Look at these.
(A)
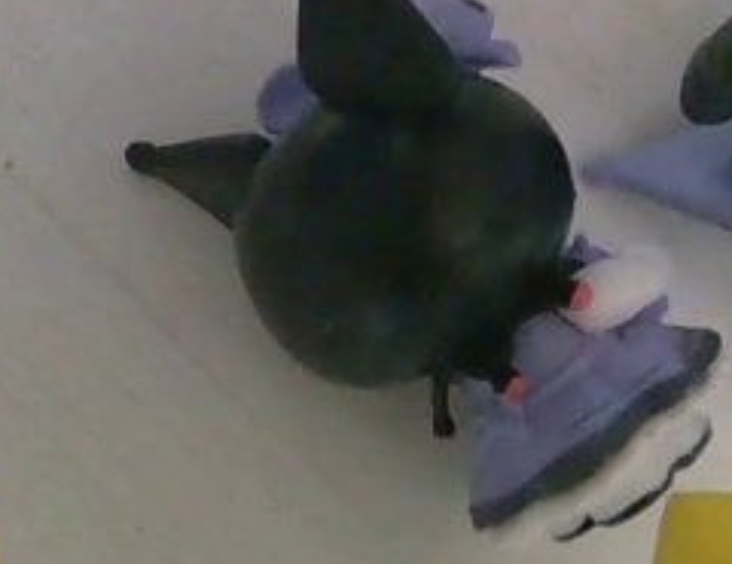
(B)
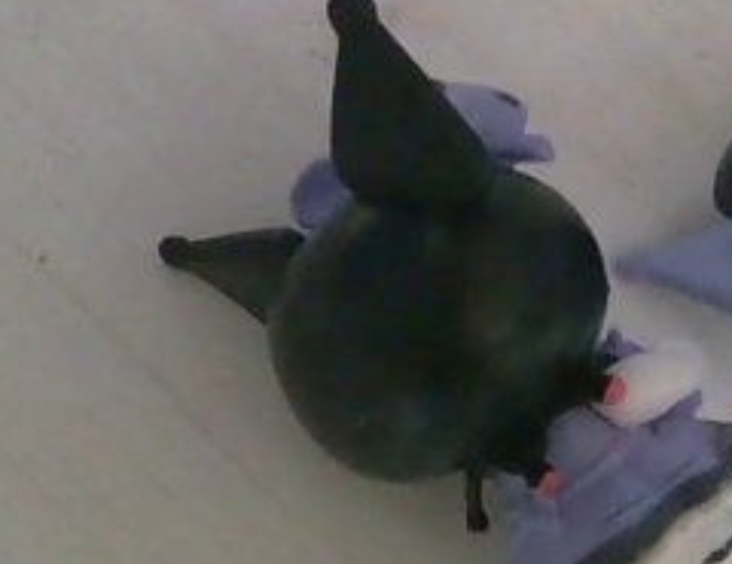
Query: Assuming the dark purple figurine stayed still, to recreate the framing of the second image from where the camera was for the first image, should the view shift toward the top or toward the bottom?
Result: toward the top
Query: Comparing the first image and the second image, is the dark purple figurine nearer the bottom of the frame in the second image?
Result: yes
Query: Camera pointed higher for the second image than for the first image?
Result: yes
